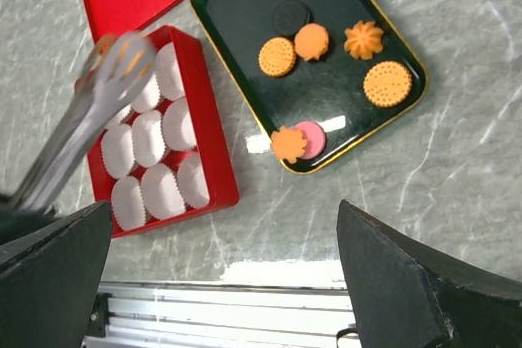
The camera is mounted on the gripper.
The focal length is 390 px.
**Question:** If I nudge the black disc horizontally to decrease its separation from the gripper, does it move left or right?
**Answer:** Left

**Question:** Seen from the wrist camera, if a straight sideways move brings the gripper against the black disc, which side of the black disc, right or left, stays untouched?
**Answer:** Right

